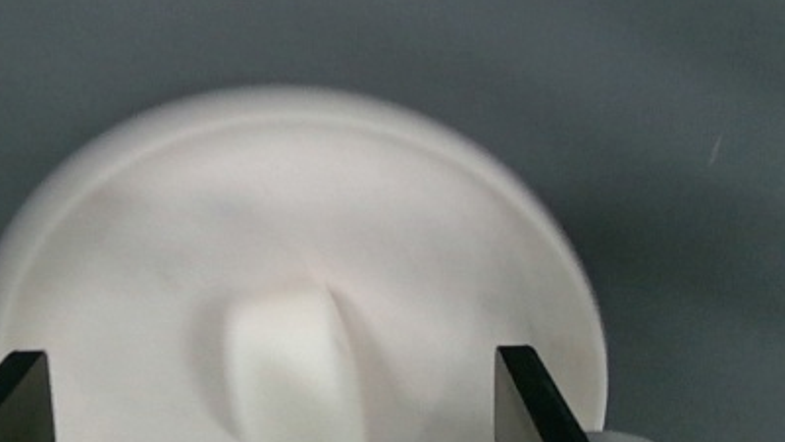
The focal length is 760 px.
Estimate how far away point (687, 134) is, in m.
0.249
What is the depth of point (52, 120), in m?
0.259
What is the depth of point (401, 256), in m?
0.258
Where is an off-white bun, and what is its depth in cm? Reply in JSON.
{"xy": [301, 378], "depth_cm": 26.8}
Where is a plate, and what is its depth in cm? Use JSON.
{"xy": [85, 222], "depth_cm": 25.2}
